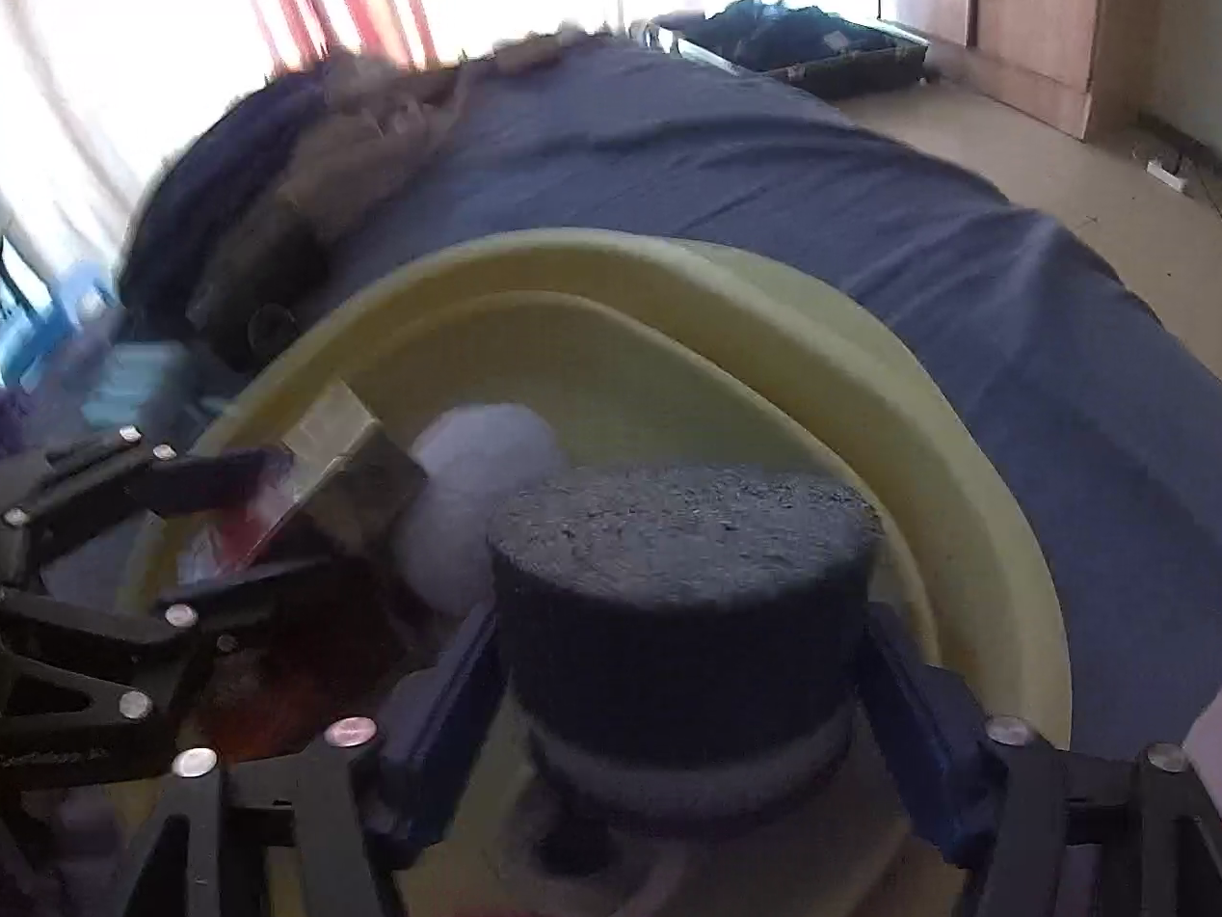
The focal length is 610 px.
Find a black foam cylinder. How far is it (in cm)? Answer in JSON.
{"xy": [679, 581], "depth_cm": 8.4}
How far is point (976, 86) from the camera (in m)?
1.20
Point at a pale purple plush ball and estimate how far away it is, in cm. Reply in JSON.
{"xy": [476, 495], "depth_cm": 14.6}
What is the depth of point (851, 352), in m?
0.15
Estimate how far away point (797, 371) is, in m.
0.15
